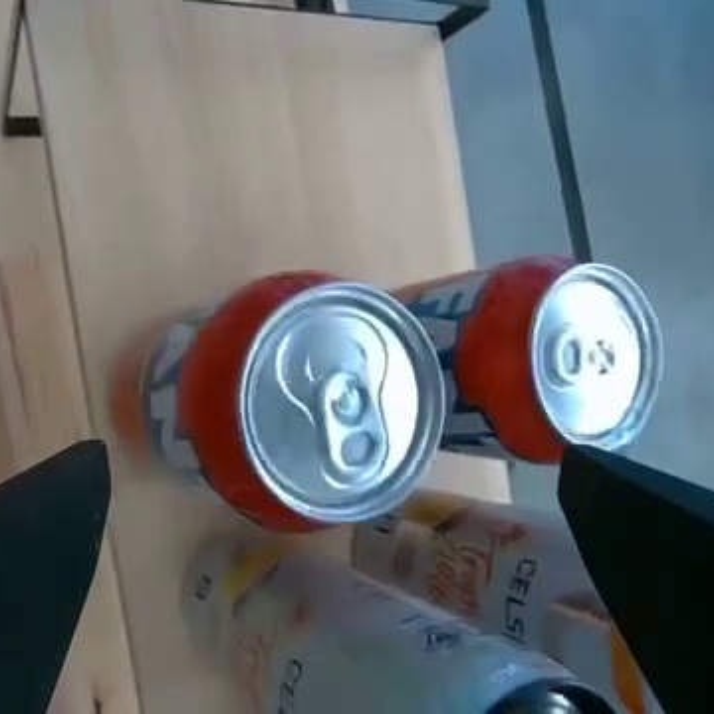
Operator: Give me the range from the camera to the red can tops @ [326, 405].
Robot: 0.143 m.
